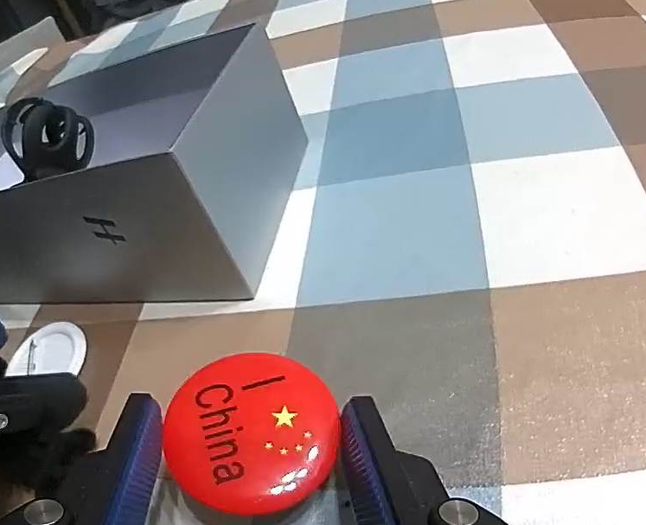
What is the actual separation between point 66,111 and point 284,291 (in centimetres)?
12.8

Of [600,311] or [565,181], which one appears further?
[565,181]

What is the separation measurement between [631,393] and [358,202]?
4.82 inches

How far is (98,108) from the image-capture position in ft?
0.818

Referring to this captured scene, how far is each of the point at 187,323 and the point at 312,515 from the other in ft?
0.290

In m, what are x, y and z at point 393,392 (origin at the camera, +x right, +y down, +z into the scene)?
(0.020, 0.036, 0.144)

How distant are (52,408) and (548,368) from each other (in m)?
0.152

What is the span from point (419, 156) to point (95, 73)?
0.523 feet

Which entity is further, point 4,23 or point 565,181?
point 4,23

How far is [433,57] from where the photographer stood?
0.894 feet

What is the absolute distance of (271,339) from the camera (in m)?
0.170

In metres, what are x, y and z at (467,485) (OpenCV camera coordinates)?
(0.037, 0.054, 0.120)

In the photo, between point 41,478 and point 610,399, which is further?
point 41,478

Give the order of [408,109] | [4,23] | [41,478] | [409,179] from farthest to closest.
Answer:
[4,23] > [408,109] > [409,179] > [41,478]

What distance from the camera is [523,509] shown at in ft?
0.363

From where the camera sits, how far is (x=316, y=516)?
4.90 inches

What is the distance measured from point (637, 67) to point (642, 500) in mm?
205

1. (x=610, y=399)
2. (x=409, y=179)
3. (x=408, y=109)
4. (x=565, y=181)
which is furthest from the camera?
(x=408, y=109)

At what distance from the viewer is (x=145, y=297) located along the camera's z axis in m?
0.198

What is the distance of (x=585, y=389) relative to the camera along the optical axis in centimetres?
12.7

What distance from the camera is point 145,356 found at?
0.180 metres

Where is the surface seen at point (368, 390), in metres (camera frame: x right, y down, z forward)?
(0.013, 0.036, 0.147)

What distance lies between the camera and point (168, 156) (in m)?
0.143
